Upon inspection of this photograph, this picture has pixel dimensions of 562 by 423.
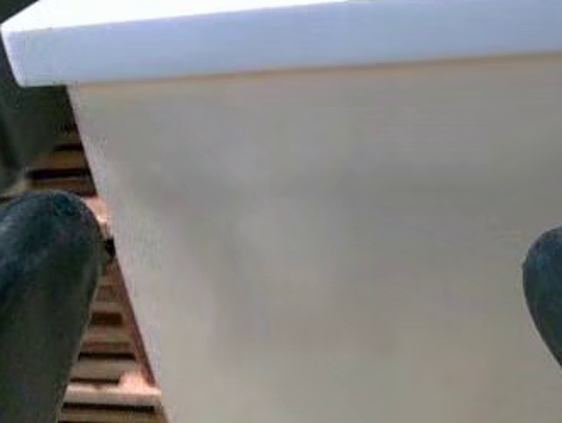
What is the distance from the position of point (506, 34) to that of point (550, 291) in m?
0.255

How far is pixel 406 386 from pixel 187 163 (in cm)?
21.5

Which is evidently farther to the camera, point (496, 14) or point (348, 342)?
point (348, 342)

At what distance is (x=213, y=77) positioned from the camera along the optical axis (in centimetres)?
37.4

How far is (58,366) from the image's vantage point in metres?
0.084

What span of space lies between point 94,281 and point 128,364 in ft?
1.715

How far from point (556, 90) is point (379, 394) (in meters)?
0.246

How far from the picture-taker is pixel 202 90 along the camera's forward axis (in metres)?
0.381

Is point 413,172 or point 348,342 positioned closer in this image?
point 413,172

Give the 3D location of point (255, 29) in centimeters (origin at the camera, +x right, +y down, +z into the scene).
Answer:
(-1.3, -9.3, 34.8)

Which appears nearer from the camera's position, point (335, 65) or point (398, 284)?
point (335, 65)

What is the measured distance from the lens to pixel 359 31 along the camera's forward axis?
0.337 m

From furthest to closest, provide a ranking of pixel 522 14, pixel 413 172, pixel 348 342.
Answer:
pixel 348 342 > pixel 413 172 > pixel 522 14

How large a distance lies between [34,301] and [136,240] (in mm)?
388

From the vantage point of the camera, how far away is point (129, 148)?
1.363 ft

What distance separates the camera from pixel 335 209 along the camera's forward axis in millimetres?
410

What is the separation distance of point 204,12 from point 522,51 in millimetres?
159

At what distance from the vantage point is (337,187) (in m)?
0.402

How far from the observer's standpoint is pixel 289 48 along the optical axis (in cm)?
34.9

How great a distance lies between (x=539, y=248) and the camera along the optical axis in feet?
0.334

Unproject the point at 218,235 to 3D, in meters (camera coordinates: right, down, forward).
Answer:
(-0.040, 0.015, 0.440)

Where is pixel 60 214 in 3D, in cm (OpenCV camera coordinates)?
(-2.8, 0.0, 8.8)

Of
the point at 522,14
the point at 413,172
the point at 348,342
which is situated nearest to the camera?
the point at 522,14
